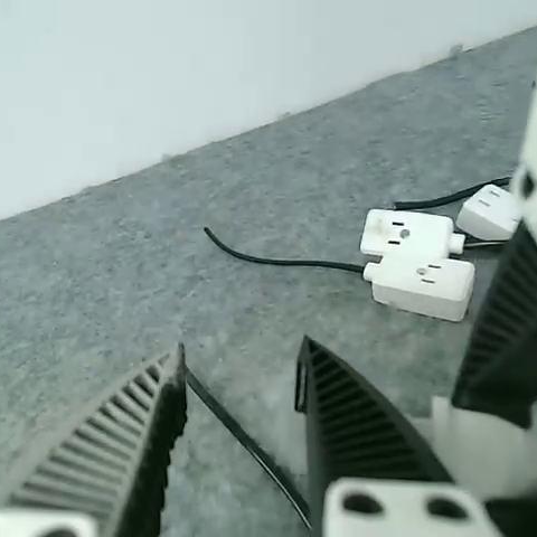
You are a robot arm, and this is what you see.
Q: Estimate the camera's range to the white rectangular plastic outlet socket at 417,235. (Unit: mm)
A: 290 millimetres
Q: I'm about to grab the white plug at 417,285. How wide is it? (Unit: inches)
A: 1.1 inches
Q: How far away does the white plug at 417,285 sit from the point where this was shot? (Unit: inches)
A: 10.6 inches
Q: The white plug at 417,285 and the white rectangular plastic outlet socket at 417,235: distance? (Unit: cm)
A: 3.7 centimetres
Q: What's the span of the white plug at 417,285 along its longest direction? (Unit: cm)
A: 5.6 centimetres
